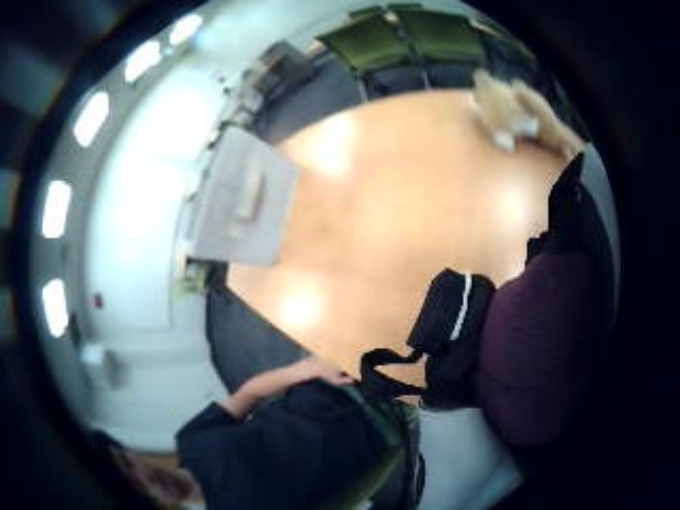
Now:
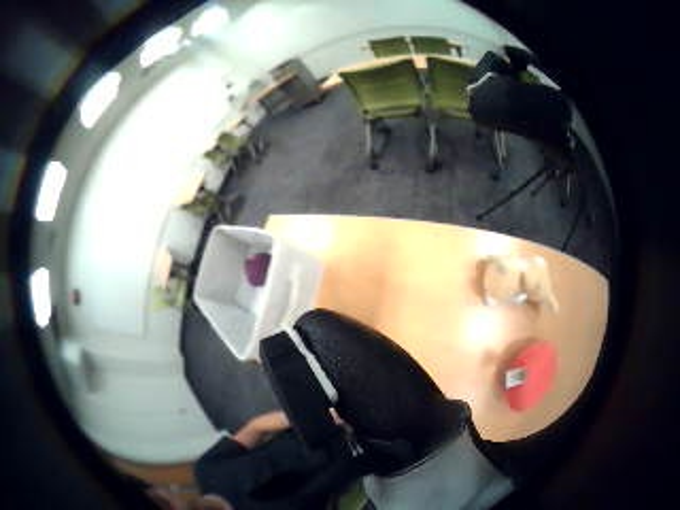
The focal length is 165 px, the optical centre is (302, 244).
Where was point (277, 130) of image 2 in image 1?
[278, 111]
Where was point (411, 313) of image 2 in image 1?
[407, 177]
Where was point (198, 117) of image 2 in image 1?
[198, 113]
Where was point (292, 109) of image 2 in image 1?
[289, 90]
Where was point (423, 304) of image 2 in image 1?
[421, 162]
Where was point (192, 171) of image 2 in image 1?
[197, 165]
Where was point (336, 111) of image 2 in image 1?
[331, 81]
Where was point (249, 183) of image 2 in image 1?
hidden
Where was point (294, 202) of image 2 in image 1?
hidden
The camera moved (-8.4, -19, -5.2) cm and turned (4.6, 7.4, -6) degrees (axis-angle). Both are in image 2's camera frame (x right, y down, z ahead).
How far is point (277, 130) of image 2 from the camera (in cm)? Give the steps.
Same point in image 1: (278, 111)
Lens distortion: too large to triangulate
Depth by eye ~ 268.6 cm
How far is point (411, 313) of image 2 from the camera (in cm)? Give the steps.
Same point in image 1: (407, 177)
Lens distortion: too large to triangulate
Depth by eye ~ 25.9 cm
